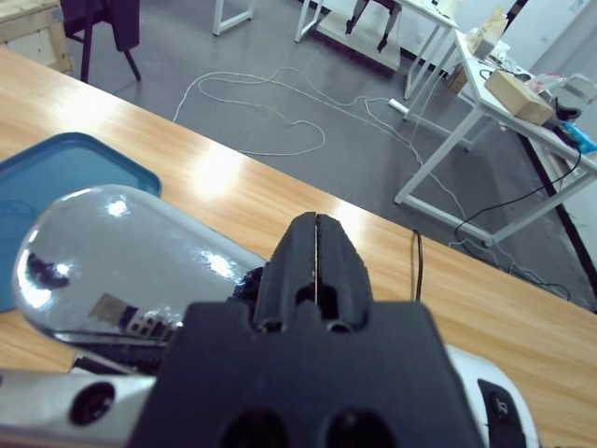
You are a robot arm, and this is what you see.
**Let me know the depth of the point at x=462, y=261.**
around 1.7 ft

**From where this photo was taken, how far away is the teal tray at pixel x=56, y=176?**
around 1.1 ft

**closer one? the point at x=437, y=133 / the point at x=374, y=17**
the point at x=437, y=133

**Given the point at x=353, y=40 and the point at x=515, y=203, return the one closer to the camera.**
the point at x=515, y=203

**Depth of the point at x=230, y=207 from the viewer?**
around 1.4 ft

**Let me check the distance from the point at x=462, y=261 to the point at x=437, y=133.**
around 8.3 ft

